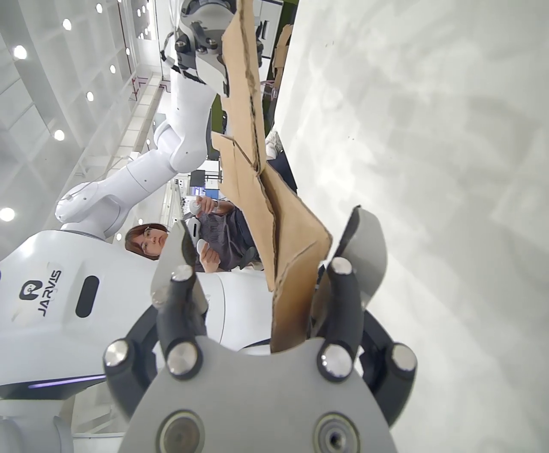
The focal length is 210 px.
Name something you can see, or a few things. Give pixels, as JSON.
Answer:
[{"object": "carton", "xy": [257, 170]}]

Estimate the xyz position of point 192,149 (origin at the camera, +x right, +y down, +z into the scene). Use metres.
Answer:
(-0.175, -0.168, 0.483)

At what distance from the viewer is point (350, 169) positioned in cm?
28.2

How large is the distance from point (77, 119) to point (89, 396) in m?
5.691

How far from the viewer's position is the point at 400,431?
0.639 ft

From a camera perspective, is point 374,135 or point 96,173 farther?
point 96,173

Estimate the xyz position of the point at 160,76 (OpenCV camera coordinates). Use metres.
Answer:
(-3.267, -4.463, 6.112)

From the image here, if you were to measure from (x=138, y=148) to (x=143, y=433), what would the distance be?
22.161ft

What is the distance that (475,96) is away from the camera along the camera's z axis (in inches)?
5.22

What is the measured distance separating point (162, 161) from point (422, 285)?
21.78 inches

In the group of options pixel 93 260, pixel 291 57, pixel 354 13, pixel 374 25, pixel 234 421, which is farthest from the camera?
pixel 291 57

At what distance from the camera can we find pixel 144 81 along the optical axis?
5969mm

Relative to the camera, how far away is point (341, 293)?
0.239 ft

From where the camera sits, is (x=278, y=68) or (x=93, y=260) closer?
(x=93, y=260)

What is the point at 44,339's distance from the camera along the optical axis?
0.910 feet

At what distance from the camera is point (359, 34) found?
243 mm

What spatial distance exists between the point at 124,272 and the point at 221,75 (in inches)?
15.91

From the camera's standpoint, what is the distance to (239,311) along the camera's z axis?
1.569ft
